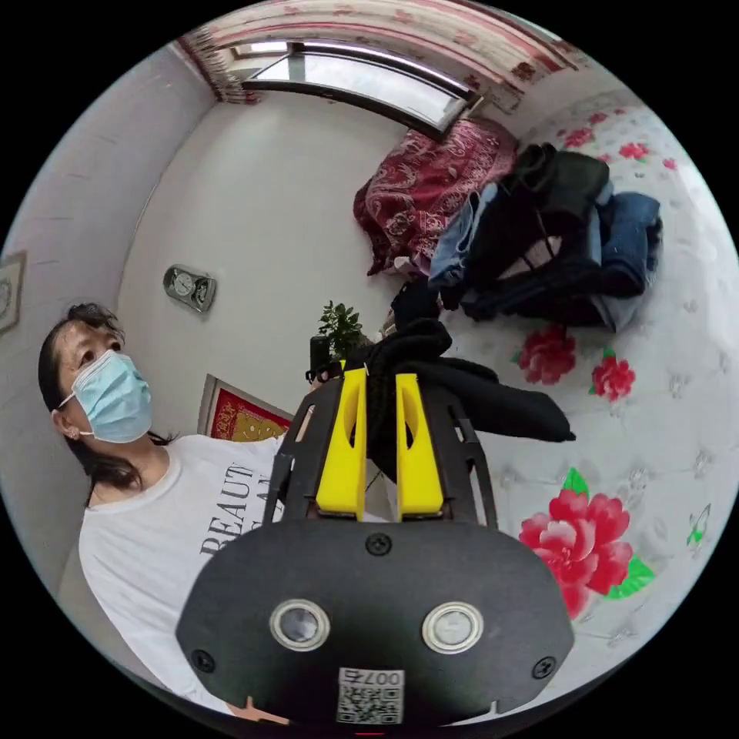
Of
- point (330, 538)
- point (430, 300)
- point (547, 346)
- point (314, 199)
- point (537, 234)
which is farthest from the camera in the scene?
point (314, 199)

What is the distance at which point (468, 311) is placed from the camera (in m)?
0.618

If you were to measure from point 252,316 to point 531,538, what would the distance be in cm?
186.6

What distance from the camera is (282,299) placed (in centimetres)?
145.8

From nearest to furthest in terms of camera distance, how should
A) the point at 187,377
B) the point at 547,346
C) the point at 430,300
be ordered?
1. the point at 547,346
2. the point at 430,300
3. the point at 187,377

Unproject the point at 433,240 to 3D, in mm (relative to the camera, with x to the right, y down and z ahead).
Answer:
(304, -674, 921)

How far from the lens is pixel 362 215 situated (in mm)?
1220

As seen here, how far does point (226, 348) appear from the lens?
1.554 m

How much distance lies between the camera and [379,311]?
1.522 meters

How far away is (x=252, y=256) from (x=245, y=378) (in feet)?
3.205

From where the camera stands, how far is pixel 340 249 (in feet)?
4.472

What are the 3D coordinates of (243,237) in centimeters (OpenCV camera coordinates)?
(-96.4, -105.6, 126.9)

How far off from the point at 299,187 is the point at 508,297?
1.666 metres

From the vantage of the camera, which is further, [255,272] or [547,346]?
[255,272]

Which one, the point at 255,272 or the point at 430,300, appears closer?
the point at 430,300

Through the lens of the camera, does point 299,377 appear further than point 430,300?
Yes

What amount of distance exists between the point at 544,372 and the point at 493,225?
298 mm

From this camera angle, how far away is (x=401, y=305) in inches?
42.81

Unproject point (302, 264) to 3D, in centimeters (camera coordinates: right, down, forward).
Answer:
(-49.3, -80.6, 138.2)

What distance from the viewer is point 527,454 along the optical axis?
324mm

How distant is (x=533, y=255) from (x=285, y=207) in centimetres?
168.4

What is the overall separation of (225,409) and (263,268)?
1345 millimetres

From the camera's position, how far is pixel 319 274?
1414 millimetres
